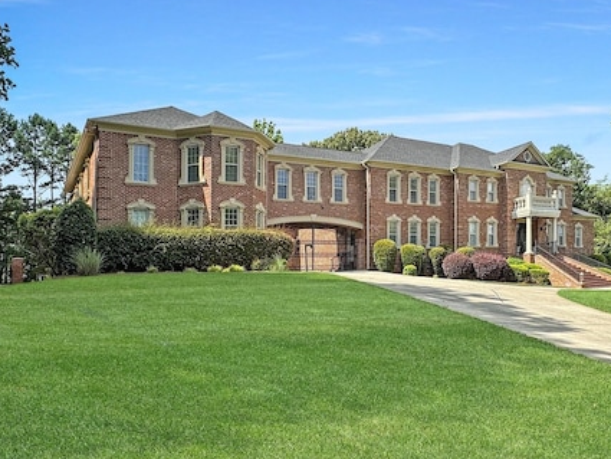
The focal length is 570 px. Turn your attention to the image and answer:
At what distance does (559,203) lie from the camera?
1465 inches

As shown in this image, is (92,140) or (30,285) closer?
(30,285)

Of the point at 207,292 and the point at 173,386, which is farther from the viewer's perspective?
the point at 207,292

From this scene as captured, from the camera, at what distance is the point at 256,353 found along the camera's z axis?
22.8 feet

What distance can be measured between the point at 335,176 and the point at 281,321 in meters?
23.1

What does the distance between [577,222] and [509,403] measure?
37951mm

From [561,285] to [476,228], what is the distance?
711 centimetres

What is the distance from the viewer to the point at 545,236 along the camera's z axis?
36418 millimetres

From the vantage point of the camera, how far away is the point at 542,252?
33624 millimetres

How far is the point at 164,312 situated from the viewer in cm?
1010

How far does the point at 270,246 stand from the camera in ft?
75.1

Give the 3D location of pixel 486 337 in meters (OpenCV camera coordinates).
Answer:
(2.75, 1.64, 8.40)

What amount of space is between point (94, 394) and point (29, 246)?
20.6 meters

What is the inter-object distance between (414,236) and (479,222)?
4.66 m

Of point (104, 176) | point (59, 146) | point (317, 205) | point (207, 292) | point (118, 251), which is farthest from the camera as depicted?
point (59, 146)

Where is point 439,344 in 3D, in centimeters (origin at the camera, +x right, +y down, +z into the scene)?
(186, 160, 775)

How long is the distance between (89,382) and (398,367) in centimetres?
320

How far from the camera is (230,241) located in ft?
72.9

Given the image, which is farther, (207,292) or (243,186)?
(243,186)

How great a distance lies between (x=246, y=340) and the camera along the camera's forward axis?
771cm

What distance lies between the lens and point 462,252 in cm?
3076

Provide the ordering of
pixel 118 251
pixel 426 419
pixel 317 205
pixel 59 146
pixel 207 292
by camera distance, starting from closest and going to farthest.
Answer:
pixel 426 419 → pixel 207 292 → pixel 118 251 → pixel 317 205 → pixel 59 146

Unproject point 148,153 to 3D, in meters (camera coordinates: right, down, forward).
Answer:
(-6.94, -3.41, 26.06)
